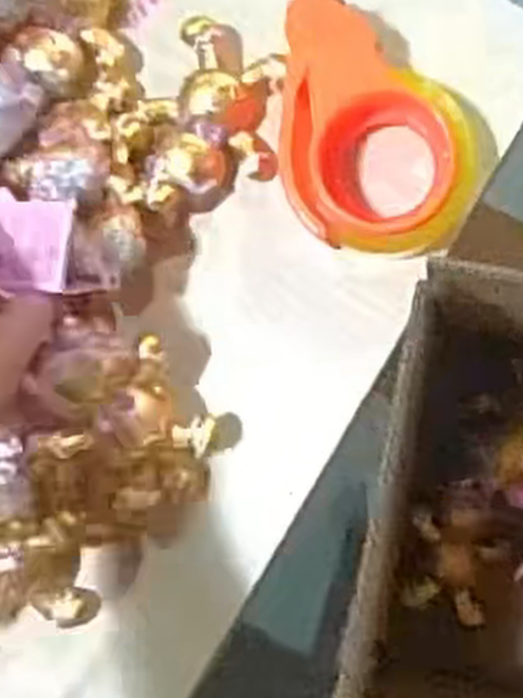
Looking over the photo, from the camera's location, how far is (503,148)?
2.066ft

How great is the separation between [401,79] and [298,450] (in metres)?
0.223

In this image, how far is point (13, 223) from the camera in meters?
0.563

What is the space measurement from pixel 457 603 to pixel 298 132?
39.9 cm

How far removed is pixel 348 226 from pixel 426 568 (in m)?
0.309

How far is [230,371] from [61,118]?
0.174 metres

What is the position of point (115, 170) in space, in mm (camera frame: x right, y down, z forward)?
(-83, -103, 632)

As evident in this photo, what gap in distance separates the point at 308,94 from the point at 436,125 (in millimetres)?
72

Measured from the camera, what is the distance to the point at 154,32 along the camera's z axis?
2.195 ft

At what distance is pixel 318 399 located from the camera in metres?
0.653

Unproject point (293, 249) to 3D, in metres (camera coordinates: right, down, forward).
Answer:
(0.020, -0.060, 0.652)

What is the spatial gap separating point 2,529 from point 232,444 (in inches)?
5.24

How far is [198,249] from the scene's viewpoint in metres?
0.656

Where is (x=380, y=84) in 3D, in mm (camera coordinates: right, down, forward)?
(65, -146, 590)

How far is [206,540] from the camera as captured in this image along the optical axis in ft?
2.137

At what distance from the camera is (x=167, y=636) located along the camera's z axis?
658 mm

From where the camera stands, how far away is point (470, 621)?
2.662 feet

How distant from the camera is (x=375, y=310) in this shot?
0.650 metres
